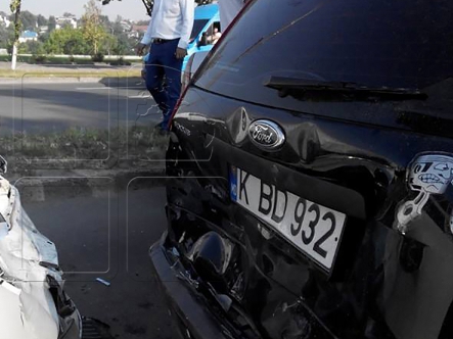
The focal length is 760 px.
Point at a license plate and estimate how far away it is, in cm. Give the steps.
Location: (290, 215)
Edges: (230, 177), (336, 246)
Size in the image = √((336 - 230)² + (246 - 177)²) = 126 px
Real size ≈ 30.4 cm
Distance from the camera = focal length · real size / size in the image = 760 · 30.4 / 126 = 183.4 cm
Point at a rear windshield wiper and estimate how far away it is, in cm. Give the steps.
Location: (337, 88)
Edges: (264, 84), (425, 94)
Size in the image = √((425 - 264)² + (94 - 84)²) = 161 px
Real size ≈ 38.9 cm
Distance from the camera = focal length · real size / size in the image = 760 · 38.9 / 161 = 183.6 cm
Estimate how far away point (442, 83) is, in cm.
168.7
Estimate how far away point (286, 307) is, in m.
1.84
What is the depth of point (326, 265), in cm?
175.9
